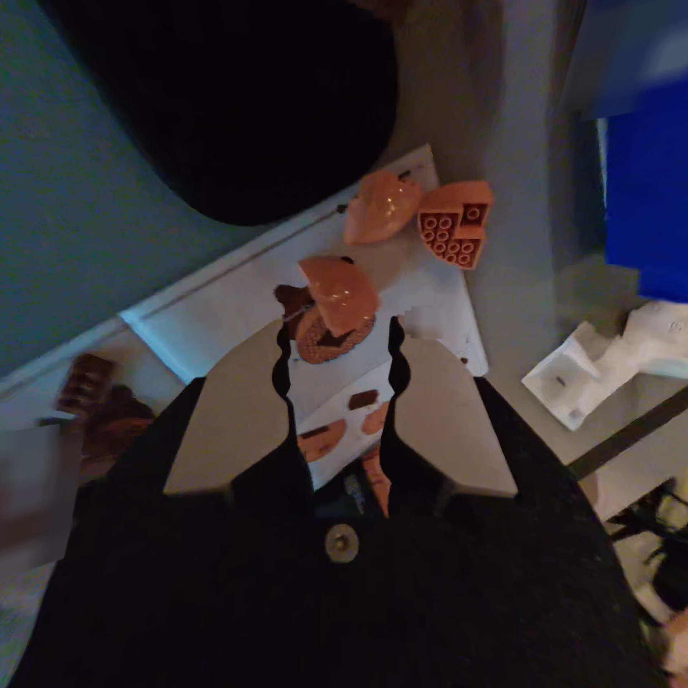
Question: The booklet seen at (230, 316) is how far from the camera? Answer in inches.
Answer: That's 6.6 inches.

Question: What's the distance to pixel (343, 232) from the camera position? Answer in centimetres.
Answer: 17.0 centimetres from the camera.

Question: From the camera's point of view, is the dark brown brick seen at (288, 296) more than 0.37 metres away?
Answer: no

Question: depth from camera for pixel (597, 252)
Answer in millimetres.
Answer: That's 232 millimetres.

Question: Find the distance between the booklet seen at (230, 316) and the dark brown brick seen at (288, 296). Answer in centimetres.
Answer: Estimated: 3.5 centimetres.

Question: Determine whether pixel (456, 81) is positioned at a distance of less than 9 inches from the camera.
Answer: yes

